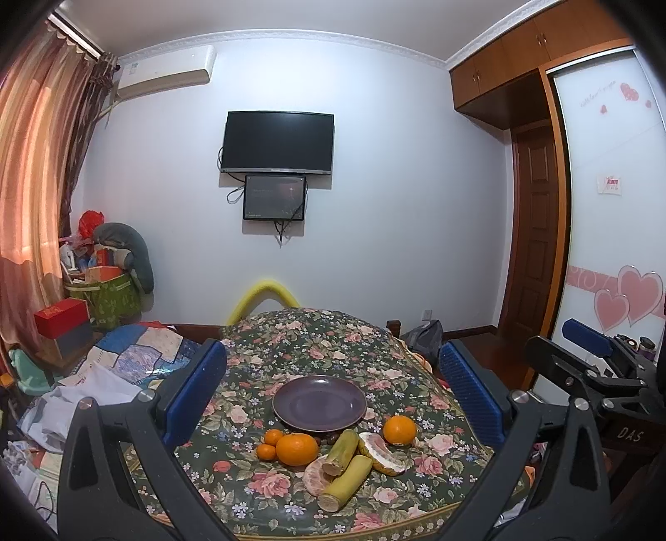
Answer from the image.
Operator: What is the true 3D distance from the large orange near (296, 448) to the floral table near (333, 346)? Round it. Use a full sentence.
Robot: The 3D distance between the large orange near (296, 448) and the floral table near (333, 346) comes to 0.5 metres.
Operator: From this vantage point, how far off is the dark purple plate near (319, 403)? Round it. Use a full sentence.
Robot: The dark purple plate near (319, 403) sits 0.5 metres from the camera.
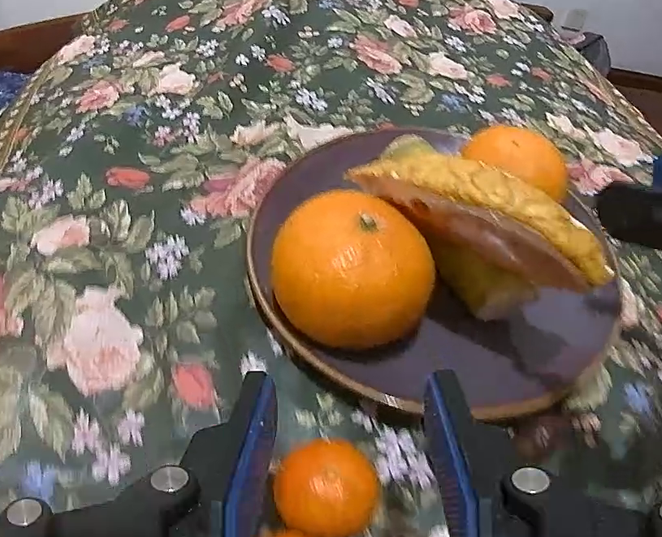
Operator: What is the true 3D distance from the glossy glazed plate near (525, 337) to the woven floral cloth near (95, 256)? Round it. Use a full sentence.
Robot: The 3D distance between the glossy glazed plate near (525, 337) and the woven floral cloth near (95, 256) comes to 0.2 metres.
Operator: From this vantage point, how far off is the glossy glazed plate near (525, 337)? Round it. Use a full sentence.
Robot: The glossy glazed plate near (525, 337) sits 0.2 metres from the camera.
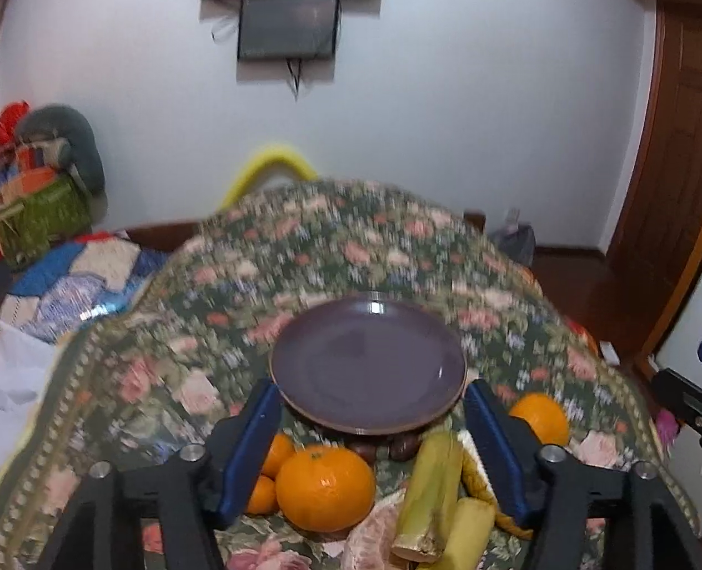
Operator: What is the true 3D distance from the spot at (280, 234) to the empty purple plate near (367, 362)? Round it. Use a full sentence.
Robot: The 3D distance between the spot at (280, 234) and the empty purple plate near (367, 362) comes to 0.3 metres.
Operator: From this vantage point, how far off is the empty purple plate near (367, 362)? Round it. Use a full sentence.
Robot: The empty purple plate near (367, 362) sits 0.3 metres from the camera.
